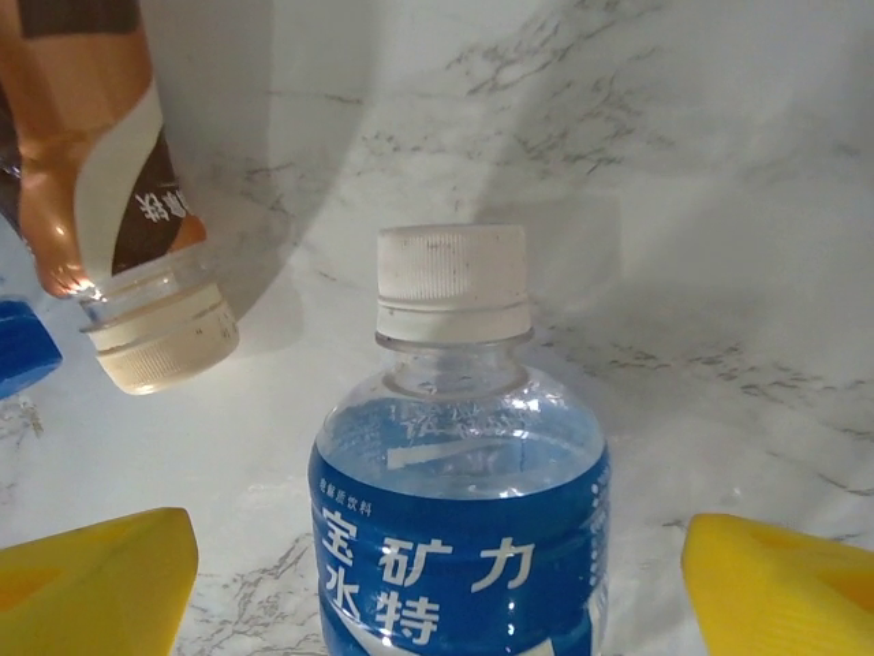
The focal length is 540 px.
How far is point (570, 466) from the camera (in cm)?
9.8
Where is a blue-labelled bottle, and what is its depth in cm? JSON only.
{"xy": [459, 468], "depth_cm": 9.4}
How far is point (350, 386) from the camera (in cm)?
15.2
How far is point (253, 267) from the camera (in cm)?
14.8
